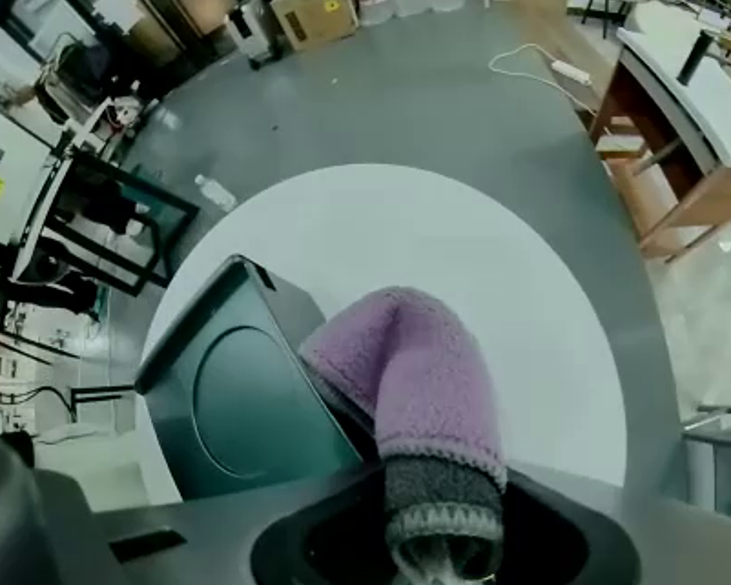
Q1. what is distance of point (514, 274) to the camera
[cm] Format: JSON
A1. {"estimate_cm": 18.4}

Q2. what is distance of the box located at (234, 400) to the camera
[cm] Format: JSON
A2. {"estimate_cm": 15.5}

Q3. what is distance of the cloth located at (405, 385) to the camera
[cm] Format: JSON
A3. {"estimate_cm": 8.8}

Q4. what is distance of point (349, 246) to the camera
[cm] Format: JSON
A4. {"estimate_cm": 24.8}

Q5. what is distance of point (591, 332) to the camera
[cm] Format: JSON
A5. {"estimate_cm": 14.7}

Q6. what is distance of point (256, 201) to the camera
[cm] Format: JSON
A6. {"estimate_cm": 31.3}

